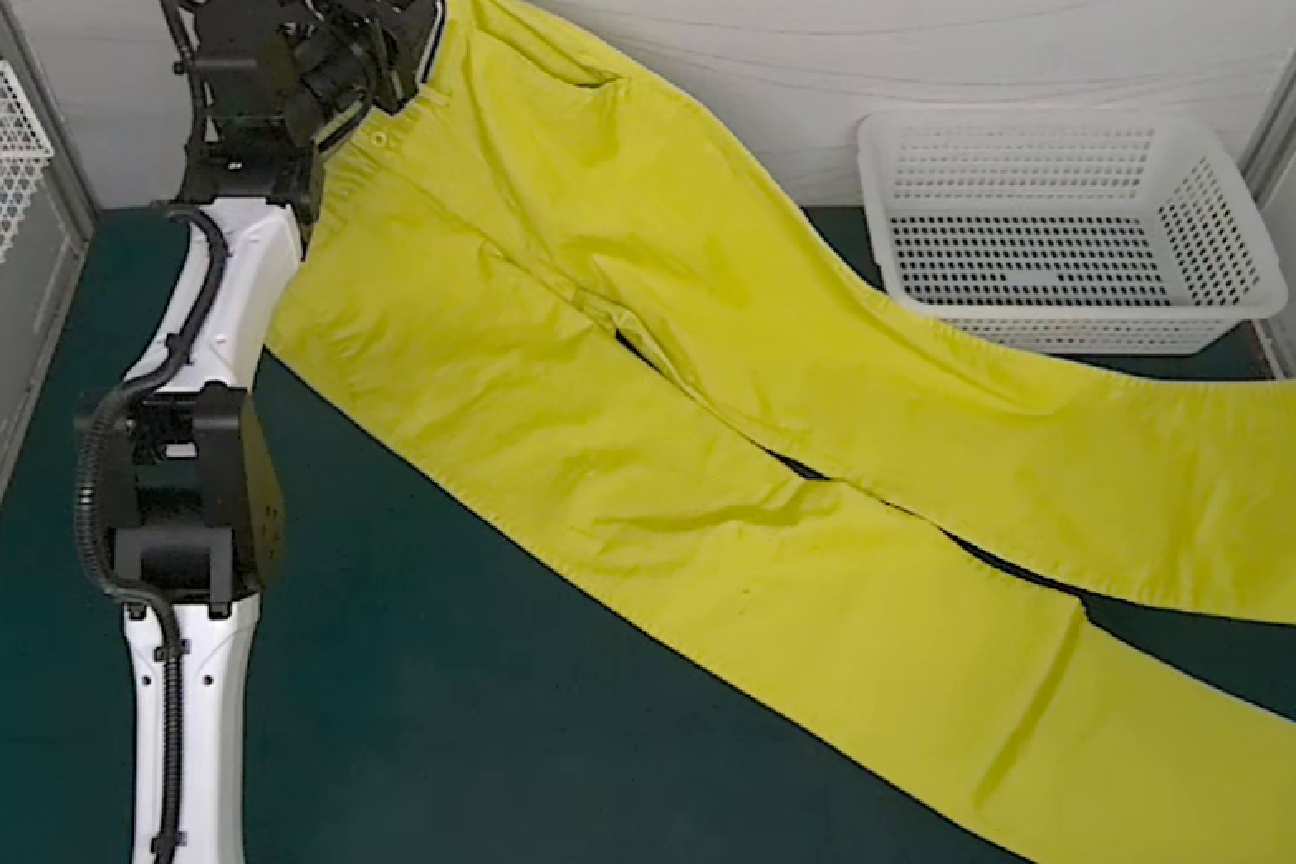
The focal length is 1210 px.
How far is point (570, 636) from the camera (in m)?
0.956
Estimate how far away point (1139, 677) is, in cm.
92.6
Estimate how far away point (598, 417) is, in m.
1.074
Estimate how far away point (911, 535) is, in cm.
99.4
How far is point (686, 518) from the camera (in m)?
1.009
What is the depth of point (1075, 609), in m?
0.937
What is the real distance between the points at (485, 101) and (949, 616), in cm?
55.5
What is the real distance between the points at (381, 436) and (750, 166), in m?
0.397
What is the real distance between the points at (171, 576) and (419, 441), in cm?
39.9
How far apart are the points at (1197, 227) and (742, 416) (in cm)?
48.5
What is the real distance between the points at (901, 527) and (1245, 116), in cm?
56.8
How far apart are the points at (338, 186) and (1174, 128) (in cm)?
80.8
